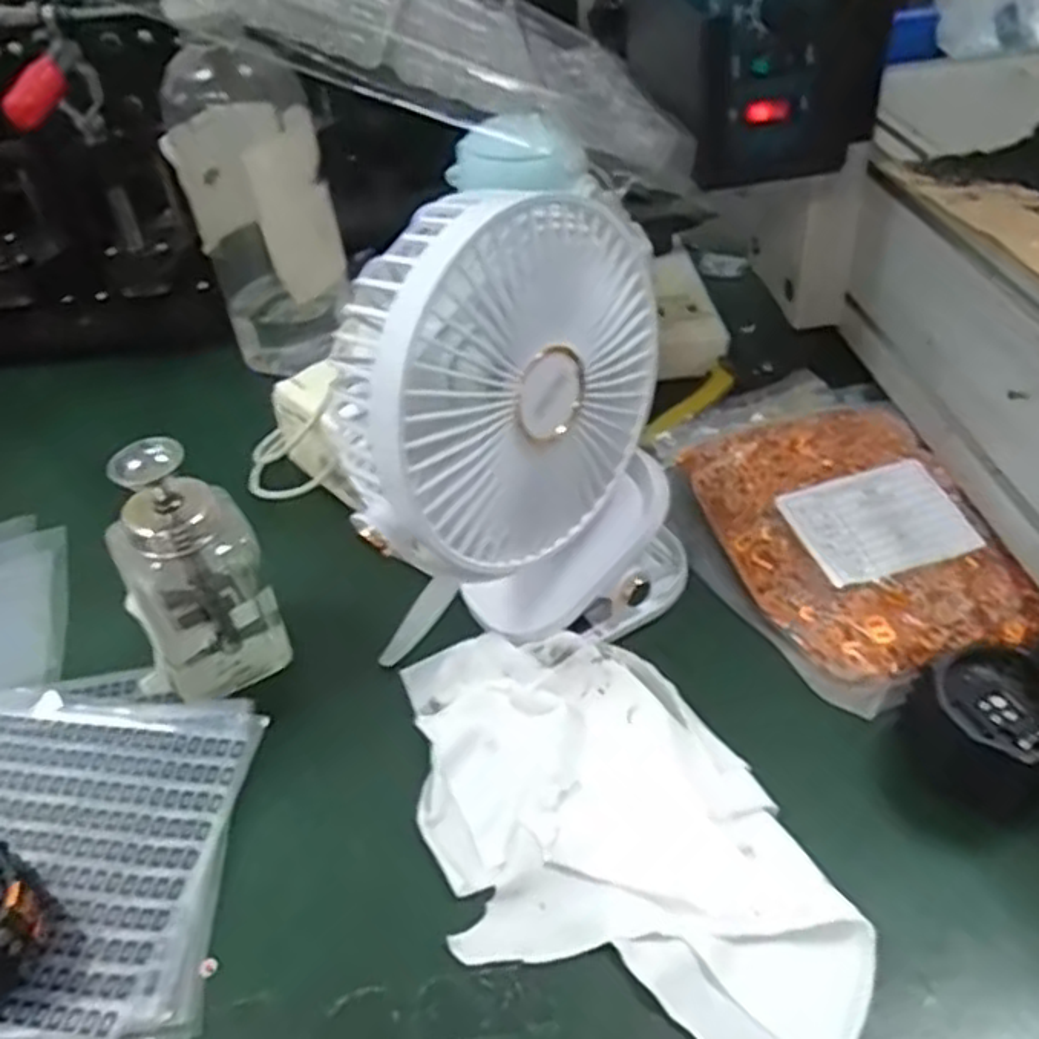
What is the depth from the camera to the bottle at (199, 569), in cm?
38.6
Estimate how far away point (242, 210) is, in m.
0.539
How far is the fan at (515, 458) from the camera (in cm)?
37.5
